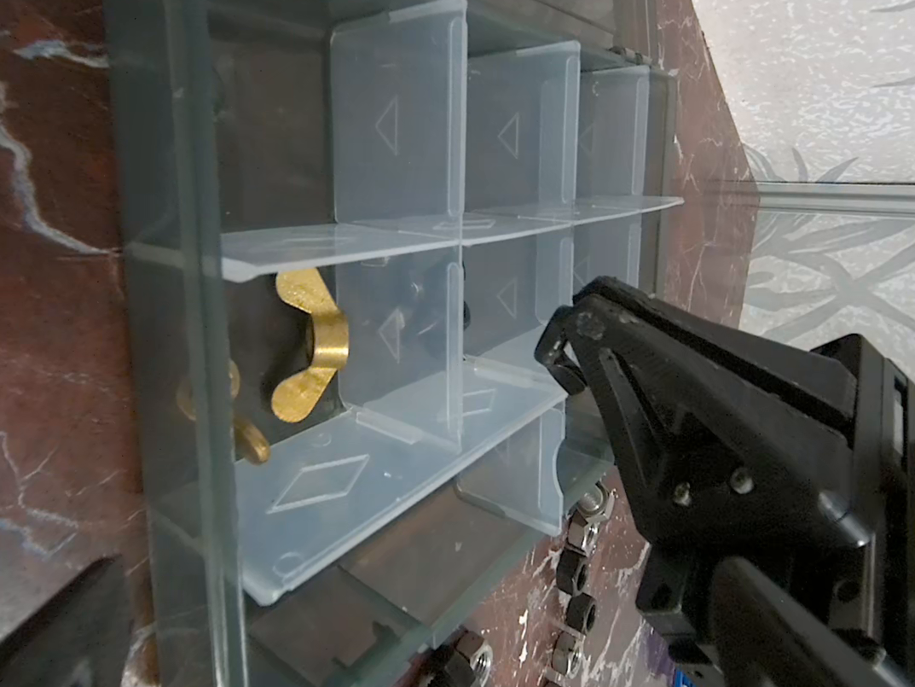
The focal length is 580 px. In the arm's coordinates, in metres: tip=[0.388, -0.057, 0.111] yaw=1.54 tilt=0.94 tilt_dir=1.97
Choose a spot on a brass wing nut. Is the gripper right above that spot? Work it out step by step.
Brass wing nut: pixel (302, 288)
Spot straight below the gripper: (229, 493)
Error right in the picture ≈ 0.049 m
Error up in the picture ≈ 0.035 m
Picture right, in the arm's axes = (cos(yaw), sin(yaw)) = (cos(1.54), sin(1.54)) = (0.031, 1.000)
Picture up, in the arm's axes = (-sin(yaw), cos(yaw)) = (-1.000, 0.031)
Move = error right · picture right + error up · picture up = 0.049 · (0.031, 1.000) + 0.035 · (-1.000, 0.031) = (-0.033, 0.050) m
Target = tip + move = (0.388, -0.057) + (-0.033, 0.050) = (0.355, -0.007) m
Distance to move = √((-0.033)² + 0.050²) = 0.060 m
Lined up (within 0.02 m)? 0.060 ≥ 0.02, so no
